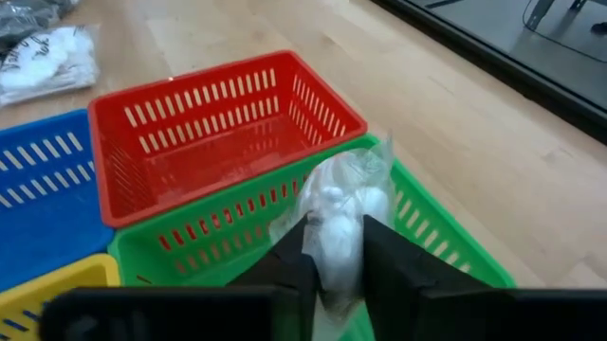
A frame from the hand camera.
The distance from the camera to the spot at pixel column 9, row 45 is 12.9 inches.
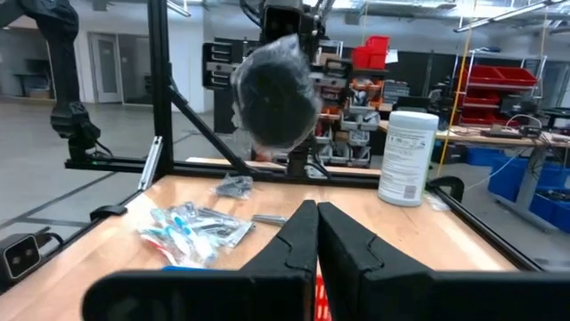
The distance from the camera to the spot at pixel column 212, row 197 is 26.1 inches.
